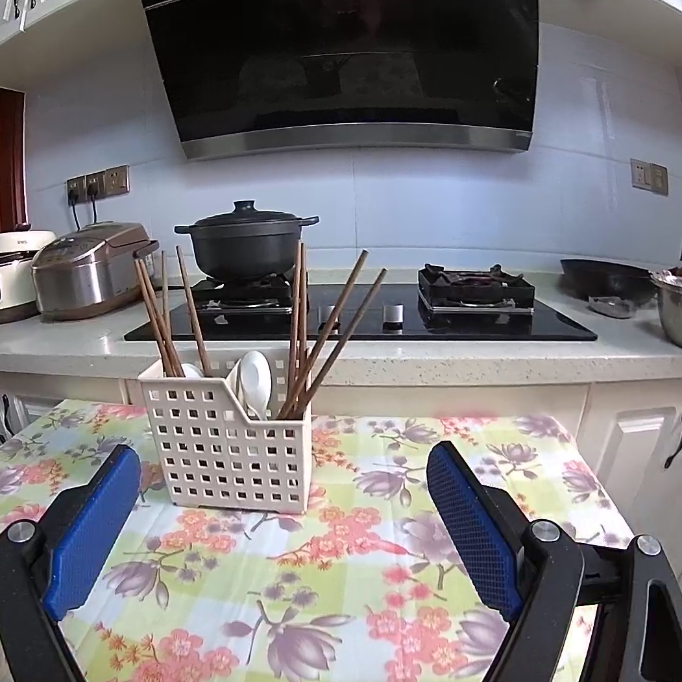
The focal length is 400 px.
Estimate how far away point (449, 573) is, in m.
0.271
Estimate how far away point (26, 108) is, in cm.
107.8
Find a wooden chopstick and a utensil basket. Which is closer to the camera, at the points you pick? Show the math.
Wooden chopstick: pixel (197, 332), depth ≈ 39.9 cm
Utensil basket: pixel (219, 458), depth ≈ 35.3 cm
Comparison: 35.3 < 39.9
Closer: utensil basket
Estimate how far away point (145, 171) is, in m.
1.082
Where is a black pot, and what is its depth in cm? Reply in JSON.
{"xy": [244, 244], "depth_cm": 72.1}
